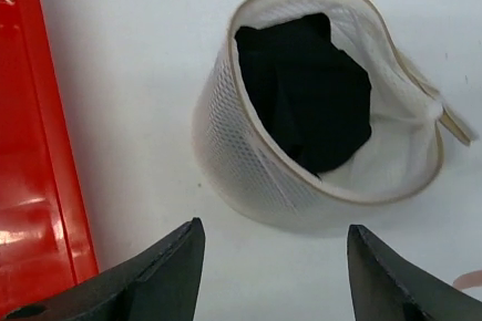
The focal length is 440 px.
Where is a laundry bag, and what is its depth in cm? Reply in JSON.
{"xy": [263, 183], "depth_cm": 31.2}
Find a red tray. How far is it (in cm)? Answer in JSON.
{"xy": [13, 233], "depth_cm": 31.3}
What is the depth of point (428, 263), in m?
0.444
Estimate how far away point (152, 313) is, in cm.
9.7
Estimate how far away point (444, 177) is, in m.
0.475
